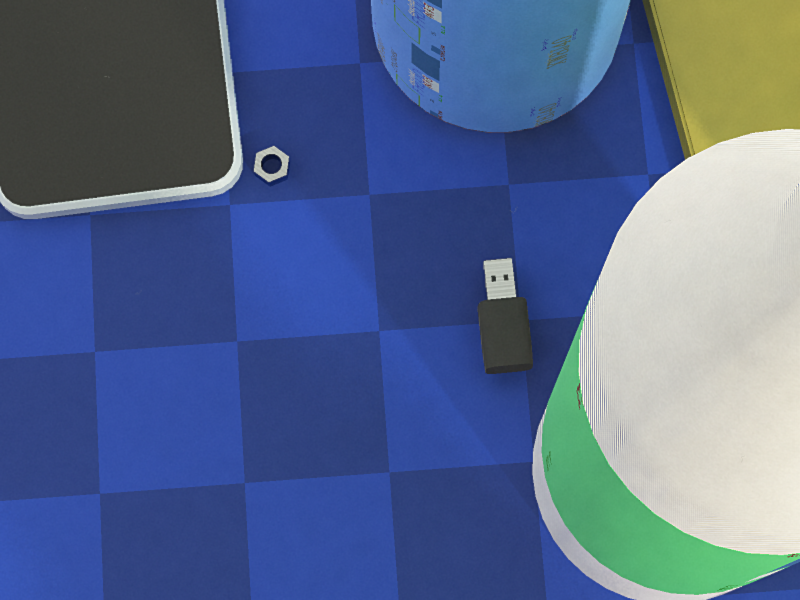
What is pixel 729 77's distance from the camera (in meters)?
0.525

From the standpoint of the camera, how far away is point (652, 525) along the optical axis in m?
0.370

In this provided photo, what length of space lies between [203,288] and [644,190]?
13.2 cm

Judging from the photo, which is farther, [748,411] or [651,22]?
[651,22]

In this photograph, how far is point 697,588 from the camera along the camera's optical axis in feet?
1.451

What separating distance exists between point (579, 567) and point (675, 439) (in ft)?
0.632

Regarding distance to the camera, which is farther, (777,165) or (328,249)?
(328,249)

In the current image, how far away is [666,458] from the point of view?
31.9cm

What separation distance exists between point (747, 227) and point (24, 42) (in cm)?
30.3

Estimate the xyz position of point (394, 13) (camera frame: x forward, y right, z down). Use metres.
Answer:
(0.478, -0.001, -0.076)

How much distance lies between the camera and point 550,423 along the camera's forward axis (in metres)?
0.441

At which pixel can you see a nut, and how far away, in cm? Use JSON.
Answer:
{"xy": [266, 157], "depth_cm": 52.9}

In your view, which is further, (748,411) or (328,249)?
(328,249)

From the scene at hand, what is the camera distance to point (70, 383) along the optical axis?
20.34 inches

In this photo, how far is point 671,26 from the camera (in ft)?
1.736

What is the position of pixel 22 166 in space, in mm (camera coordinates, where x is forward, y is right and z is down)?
(523, -110, -39)

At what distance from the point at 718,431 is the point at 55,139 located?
27.8 cm

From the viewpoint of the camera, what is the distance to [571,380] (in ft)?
1.246
